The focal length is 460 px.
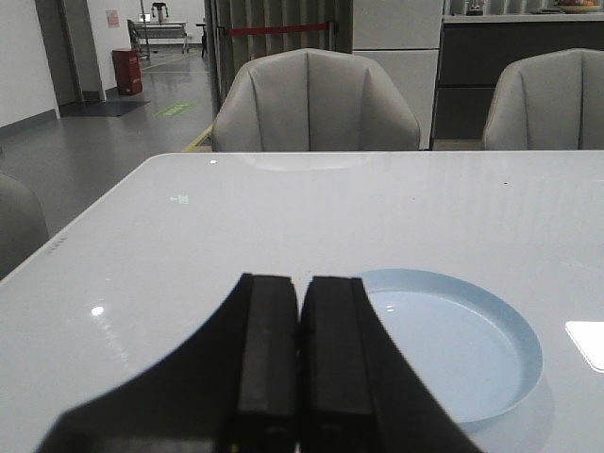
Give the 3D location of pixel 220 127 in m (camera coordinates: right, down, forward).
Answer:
(-0.192, -0.181, 1.079)

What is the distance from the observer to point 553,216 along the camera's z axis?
2.015ft

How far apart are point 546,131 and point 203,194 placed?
79.2 centimetres

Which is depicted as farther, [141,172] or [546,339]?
[141,172]

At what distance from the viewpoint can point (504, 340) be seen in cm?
39.3

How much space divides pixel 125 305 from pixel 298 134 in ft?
2.653

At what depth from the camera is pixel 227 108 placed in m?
1.105

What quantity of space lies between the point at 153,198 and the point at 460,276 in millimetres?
461

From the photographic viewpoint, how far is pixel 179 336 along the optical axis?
405mm

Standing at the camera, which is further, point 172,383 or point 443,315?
point 443,315

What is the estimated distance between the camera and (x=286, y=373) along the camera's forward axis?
80mm

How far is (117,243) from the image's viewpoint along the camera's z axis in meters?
0.577

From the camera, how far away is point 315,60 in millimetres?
1181

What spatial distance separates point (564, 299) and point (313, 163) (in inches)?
19.89

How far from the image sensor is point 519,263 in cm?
50.5

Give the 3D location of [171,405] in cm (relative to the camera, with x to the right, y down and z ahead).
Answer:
(-1.9, 2.9, 6.8)

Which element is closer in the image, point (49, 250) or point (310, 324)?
point (310, 324)

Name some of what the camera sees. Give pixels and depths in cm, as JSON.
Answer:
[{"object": "plate", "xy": [461, 344], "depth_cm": 38.7}]
